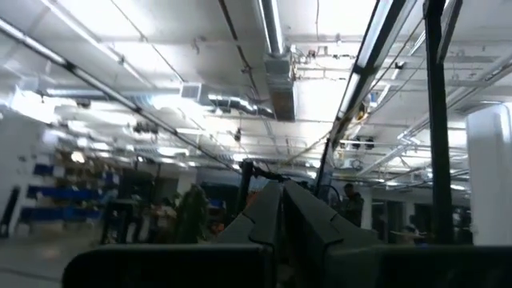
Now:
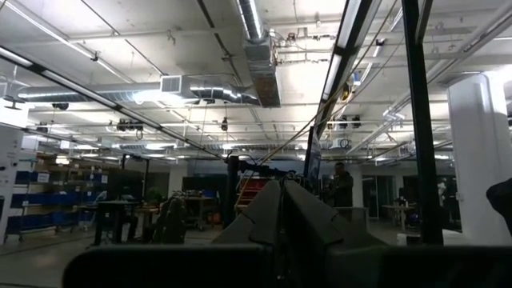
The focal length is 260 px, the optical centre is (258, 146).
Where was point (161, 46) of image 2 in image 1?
[185, 54]
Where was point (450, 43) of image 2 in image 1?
[470, 71]
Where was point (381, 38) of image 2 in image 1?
[400, 61]
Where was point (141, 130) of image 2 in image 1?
[156, 134]
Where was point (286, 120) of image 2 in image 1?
[299, 136]
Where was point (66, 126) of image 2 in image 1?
[85, 125]
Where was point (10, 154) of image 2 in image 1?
[31, 147]
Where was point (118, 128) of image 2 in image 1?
[134, 130]
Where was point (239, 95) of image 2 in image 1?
[255, 107]
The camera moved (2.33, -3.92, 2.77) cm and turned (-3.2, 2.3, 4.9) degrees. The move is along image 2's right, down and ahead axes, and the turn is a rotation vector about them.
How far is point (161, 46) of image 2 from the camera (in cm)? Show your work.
Match in image 1: (185, 54)
Lens distortion: small
Corrected for the turn = (185, 54) rotated by (3.2, -2.3, -4.9) degrees = (163, 43)
Shift in y = 43 - 46 = -3 px, too small to triangulate
Estimated depth: about 328.7 cm
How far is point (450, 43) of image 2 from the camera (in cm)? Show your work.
Match in image 1: (470, 71)
Lens distortion: small
Corrected for the turn = (470, 71) rotated by (3.2, -2.3, -4.9) degrees = (449, 40)
Shift in y = 40 - 43 = -3 px, too small to triangulate
Estimated depth: about 292.0 cm
